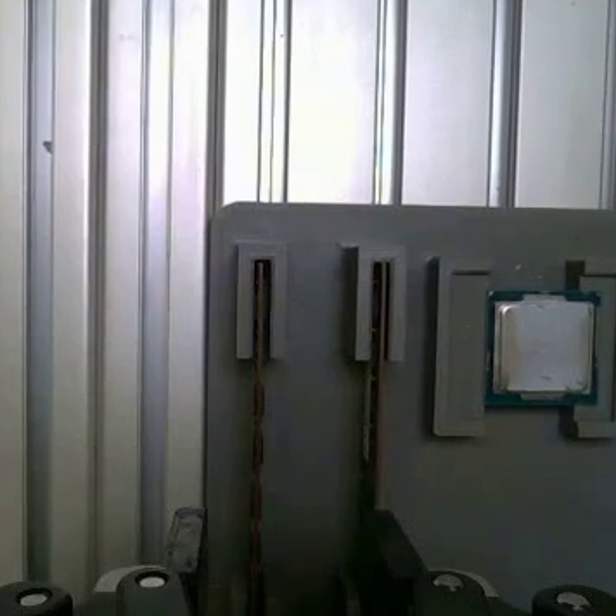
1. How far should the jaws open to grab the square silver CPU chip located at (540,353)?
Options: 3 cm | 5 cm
3 cm
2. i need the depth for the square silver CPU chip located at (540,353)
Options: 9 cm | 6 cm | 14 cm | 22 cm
22 cm
